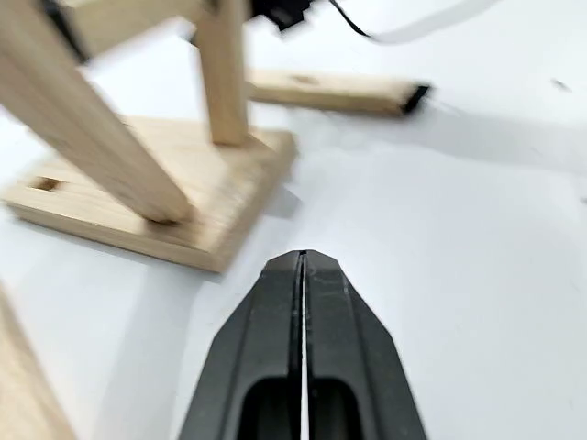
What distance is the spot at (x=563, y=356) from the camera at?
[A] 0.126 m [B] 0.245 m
A
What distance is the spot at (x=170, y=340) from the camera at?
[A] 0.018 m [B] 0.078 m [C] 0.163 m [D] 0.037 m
C
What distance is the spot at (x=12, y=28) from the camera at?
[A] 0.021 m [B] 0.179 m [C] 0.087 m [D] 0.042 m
C
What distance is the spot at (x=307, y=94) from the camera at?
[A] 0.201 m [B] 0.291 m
B
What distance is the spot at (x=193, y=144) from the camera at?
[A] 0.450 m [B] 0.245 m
B
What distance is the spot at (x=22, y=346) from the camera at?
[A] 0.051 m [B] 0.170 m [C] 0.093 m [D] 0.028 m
B
